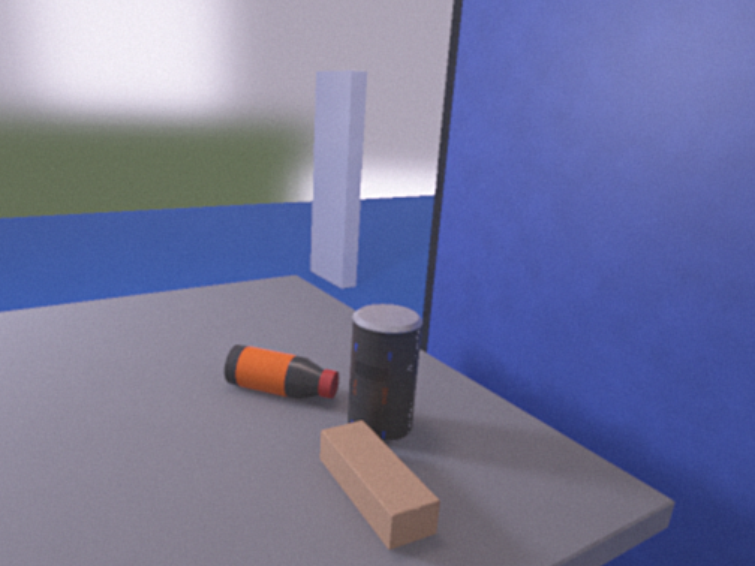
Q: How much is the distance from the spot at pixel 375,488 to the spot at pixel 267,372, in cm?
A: 21.4
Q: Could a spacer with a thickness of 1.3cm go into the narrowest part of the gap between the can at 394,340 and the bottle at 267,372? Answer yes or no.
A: yes
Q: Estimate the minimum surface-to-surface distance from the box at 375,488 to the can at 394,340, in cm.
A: 1.2
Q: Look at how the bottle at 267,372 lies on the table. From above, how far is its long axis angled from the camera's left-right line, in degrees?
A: 16
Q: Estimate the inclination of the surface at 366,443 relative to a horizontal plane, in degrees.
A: 0
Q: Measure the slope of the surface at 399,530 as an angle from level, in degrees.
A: 90
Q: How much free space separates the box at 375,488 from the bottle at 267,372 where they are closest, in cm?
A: 7.6
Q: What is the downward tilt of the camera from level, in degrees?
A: 17
